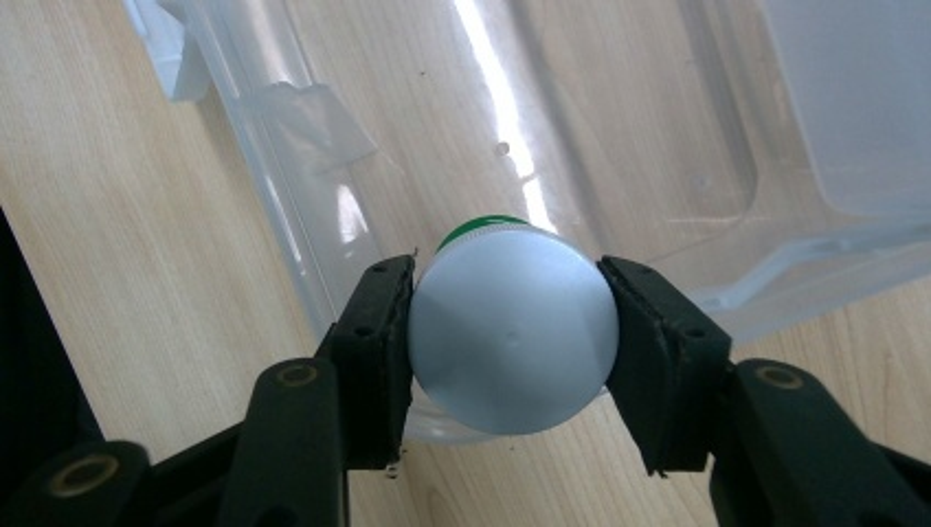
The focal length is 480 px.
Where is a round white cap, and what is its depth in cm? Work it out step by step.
Position in the image: (512, 330)
Edges: (513, 227), (513, 433)
Span in pixels = 433 − 227 = 206 px
True span ≈ 3.8 cm
Depth = focal length × true span / span in pixels = 480 × 3.8 / 206 = 8.9 cm
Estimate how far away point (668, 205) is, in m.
0.219
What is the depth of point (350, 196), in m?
0.215
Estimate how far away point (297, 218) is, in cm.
21.5
